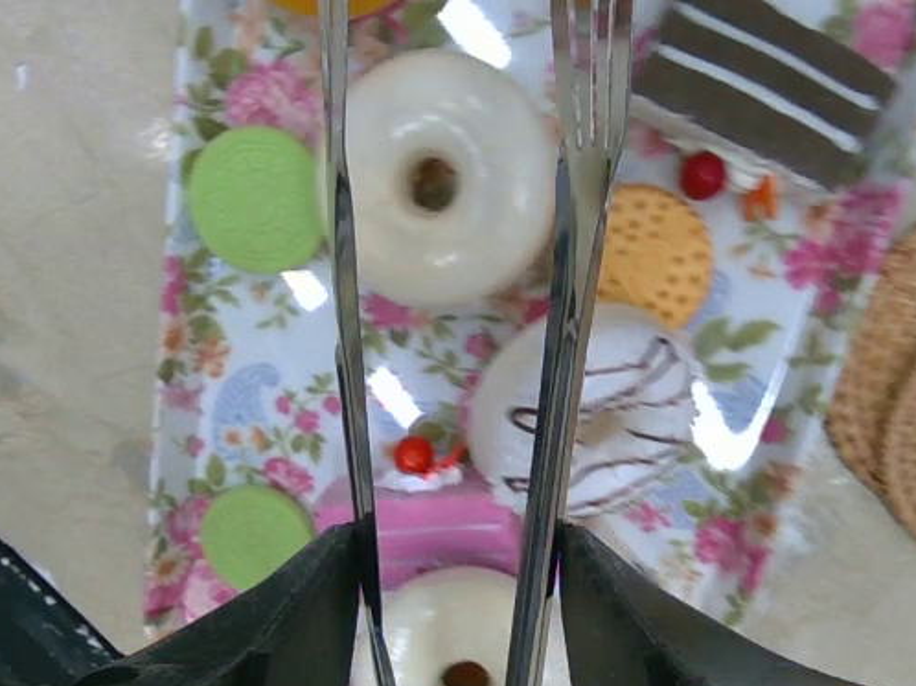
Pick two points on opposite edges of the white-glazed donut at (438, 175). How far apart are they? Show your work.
True size ≈ 6.6 cm
Edge pixels: (440, 52), (466, 302)
Size in the image = sqrt((466 - 440)^2 + (302 - 52)^2) = 251 px
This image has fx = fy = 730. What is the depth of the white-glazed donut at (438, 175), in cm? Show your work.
Distance = focal length * true size / size in the image = 730 * 6.6 / 251 = 19.2 cm
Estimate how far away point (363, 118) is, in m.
0.193
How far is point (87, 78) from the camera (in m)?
0.230
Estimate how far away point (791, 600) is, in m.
0.262
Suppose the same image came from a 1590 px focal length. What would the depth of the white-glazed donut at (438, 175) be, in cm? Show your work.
Distance = focal length * true size / size in the image = 1590 * 6.6 / 251 = 41.8 cm
